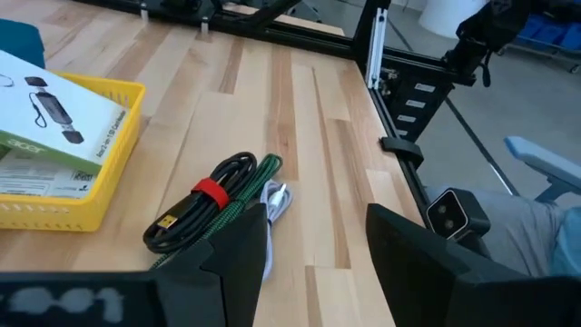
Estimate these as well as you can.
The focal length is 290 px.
1. What is the depth value of the point at 423,62, in mm? A rough figure will do.
645 millimeters
2. So how far is the point at 423,62 from the white printed card seen at 50,114, in mm? A rough figure will do.
662 millimeters
3. Guess how far the white printed card seen at 50,114 is from the lens. Report lengths in mm. A rough figure will do.
237 millimeters
4. Between the point at 240,110 and the point at 526,109, what's the distance, in mm? A rough figure will do.
3405 millimeters
5. Of the point at 138,155 and the point at 240,110, which one is farther from the camera?
The point at 240,110
6. Depth order question: does the point at 132,74 come after the point at 526,109 going away from the camera? (Y/N)
N
7. For this image, is the camera closer to the point at 259,30 or not, when compared with the point at 341,287? (Y/N)
N
